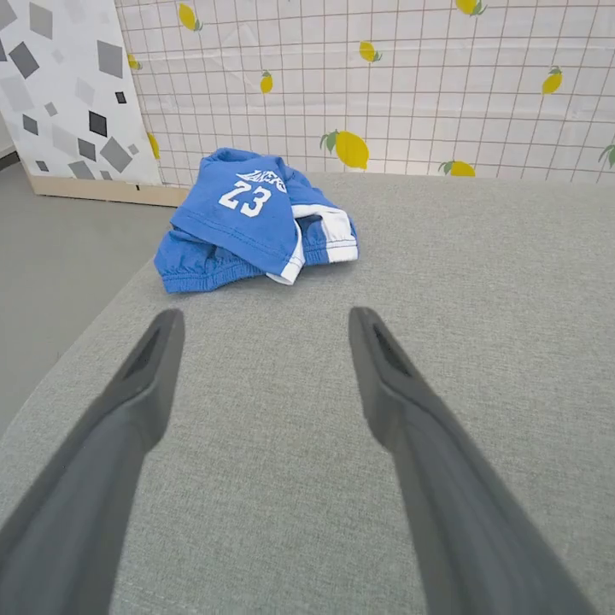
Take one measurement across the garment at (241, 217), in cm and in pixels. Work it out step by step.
Physical size ≈ 15.7 cm
Edges: (172, 223), (340, 209)
Size in pixels = √((340 − 172)² + (223 − 209)²) = 169 px
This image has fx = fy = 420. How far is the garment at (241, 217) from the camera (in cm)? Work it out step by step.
Distance from the camera = focal length × physical size ÷ size in pixels = 420 × 15.7 ÷ 169 = 39.0 cm
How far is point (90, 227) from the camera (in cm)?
129.9
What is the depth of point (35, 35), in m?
1.11
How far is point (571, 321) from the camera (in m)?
0.28
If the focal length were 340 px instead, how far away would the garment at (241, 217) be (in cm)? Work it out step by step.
Distance from the camera = focal length × physical size ÷ size in pixels = 340 × 15.7 ÷ 169 = 31.6 cm
